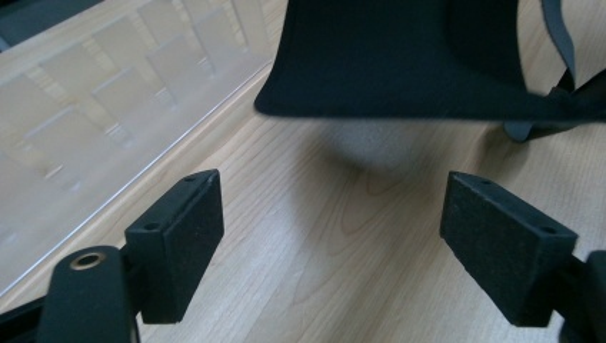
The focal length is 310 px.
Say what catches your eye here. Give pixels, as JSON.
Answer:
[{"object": "mask", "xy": [400, 57]}]

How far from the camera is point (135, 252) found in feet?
0.21

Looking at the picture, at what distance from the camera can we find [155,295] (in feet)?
0.23

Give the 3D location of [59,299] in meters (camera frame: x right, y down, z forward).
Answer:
(-0.042, 0.022, 0.052)

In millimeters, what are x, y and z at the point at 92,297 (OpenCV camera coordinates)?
(-36, 22, 53)

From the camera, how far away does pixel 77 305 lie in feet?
0.17

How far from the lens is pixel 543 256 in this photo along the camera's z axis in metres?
0.07

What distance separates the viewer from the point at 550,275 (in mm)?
66

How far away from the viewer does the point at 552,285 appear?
0.07 meters

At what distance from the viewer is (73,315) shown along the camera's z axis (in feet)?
0.16

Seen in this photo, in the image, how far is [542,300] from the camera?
68mm
